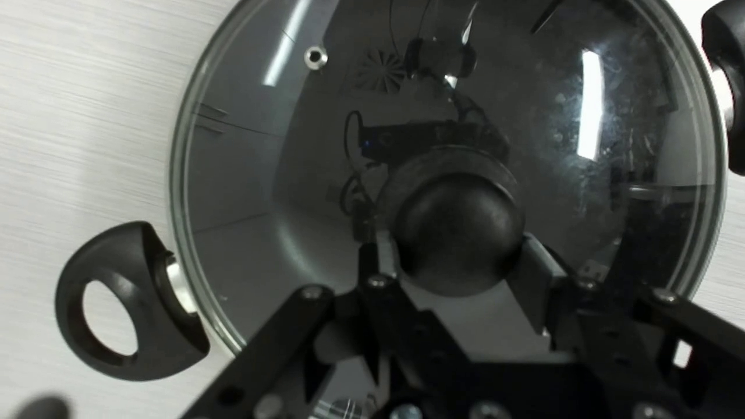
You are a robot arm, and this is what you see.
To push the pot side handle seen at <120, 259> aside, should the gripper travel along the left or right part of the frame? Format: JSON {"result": "left"}
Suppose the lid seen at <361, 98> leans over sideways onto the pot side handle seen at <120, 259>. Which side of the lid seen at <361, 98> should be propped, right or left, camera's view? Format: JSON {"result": "left"}
